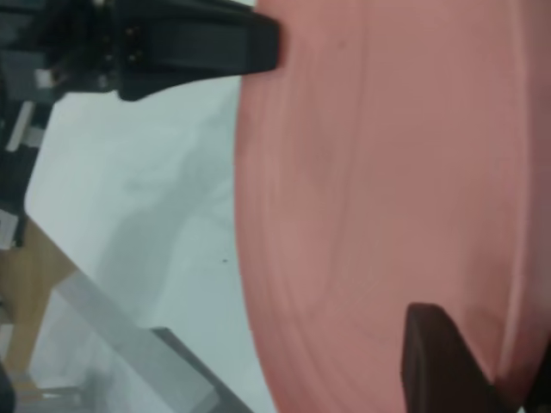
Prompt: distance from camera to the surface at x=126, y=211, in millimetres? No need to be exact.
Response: 586

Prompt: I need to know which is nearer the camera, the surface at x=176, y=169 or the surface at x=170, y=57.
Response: surface at x=170, y=57

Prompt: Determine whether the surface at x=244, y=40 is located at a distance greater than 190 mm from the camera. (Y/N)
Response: Y.

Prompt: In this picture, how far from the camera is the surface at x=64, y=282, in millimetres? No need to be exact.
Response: 1407

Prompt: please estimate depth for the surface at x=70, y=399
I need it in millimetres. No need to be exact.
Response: 1268

